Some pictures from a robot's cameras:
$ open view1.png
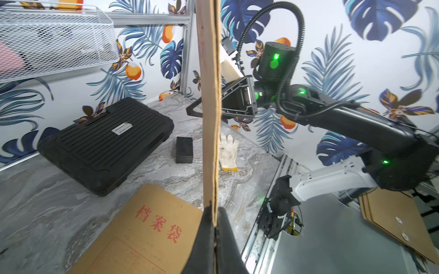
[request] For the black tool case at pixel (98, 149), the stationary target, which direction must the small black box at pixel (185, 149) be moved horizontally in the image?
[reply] Left
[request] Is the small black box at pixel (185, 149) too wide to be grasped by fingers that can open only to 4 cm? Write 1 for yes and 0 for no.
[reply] 1
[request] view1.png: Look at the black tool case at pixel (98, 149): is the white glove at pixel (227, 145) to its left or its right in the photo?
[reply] Right
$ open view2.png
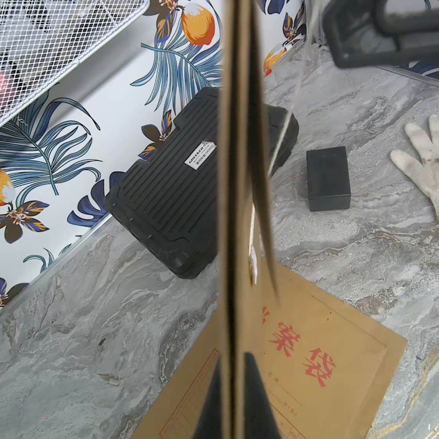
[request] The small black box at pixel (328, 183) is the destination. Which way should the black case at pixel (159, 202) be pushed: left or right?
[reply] Right
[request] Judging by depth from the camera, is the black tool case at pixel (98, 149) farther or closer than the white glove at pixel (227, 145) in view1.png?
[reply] Closer
